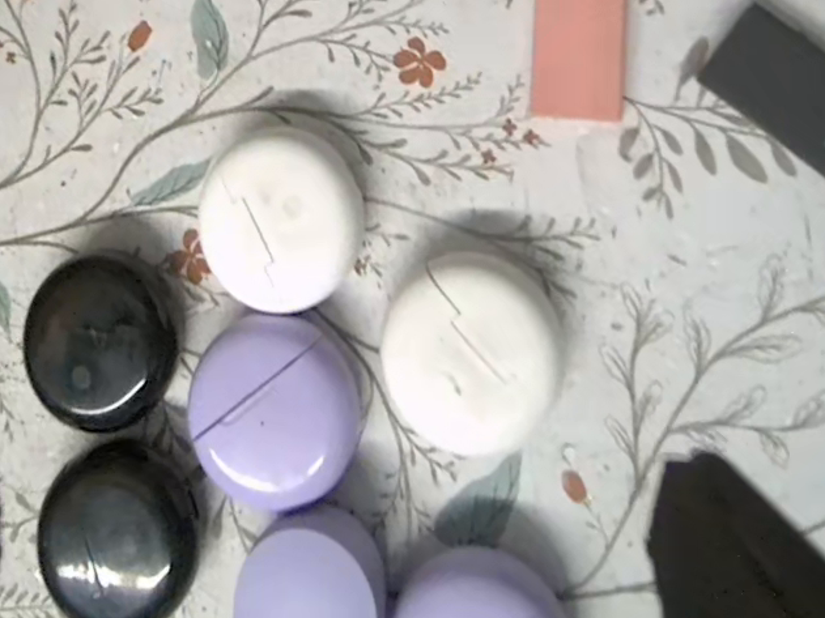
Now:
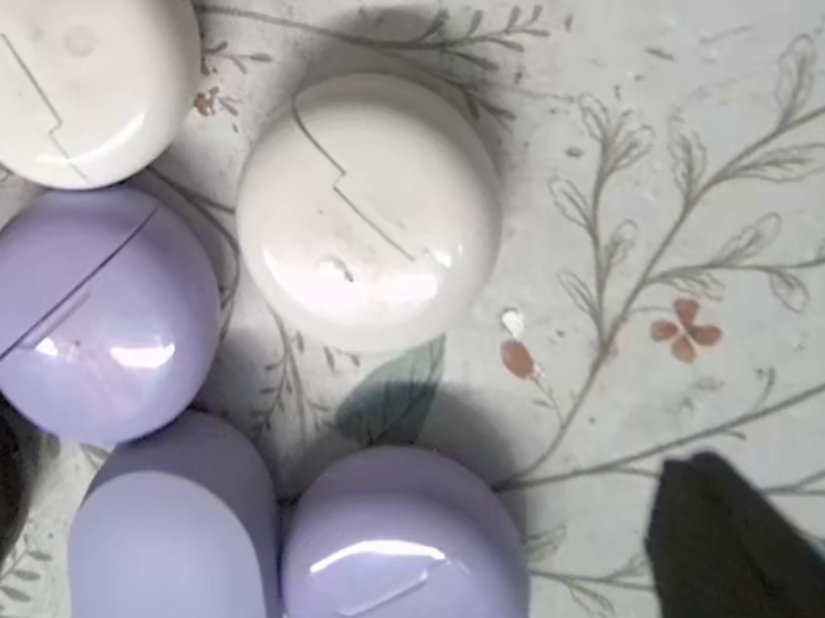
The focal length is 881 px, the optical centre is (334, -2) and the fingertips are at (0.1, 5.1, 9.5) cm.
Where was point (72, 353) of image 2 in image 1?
[257, 431]
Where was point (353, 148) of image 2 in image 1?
[467, 295]
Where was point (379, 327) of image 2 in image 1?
[477, 434]
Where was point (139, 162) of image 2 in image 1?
[318, 297]
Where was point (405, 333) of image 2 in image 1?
[495, 442]
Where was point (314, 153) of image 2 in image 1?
[439, 297]
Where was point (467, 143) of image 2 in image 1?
[544, 309]
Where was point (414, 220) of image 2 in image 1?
[506, 353]
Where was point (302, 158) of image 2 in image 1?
[431, 301]
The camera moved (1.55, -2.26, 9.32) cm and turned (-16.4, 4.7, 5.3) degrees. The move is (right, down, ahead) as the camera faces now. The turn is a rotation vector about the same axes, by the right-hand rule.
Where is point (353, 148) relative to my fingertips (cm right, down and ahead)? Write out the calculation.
In image 1: (467, 295)
Lens distortion: small, but non-square pixels can throw off triangulation
Depth ≈ 15.7 cm
Right of the camera ≈ 0.3 cm
Down from the camera ≈ 2.5 cm
From the fingertips = (right, down, depth) - fingertips = (0.3, 2.5, 15.7) - (0.1, 5.1, 9.5) = (0.2, -2.6, 6.2) cm
Between the fingers? no
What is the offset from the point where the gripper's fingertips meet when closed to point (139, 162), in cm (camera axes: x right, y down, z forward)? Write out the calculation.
In image 1: (318, 297)
Lens distortion: small, but non-square pixels can throw off triangulation
Depth ≈ 16.7 cm
Right of the camera ≈ -3.7 cm
Down from the camera ≈ 2.9 cm
From the fingertips = (right, down, depth) - fingertips = (-3.7, 2.9, 16.7) - (0.1, 5.1, 9.5) = (-3.8, -2.2, 7.2) cm
Between the fingers? no
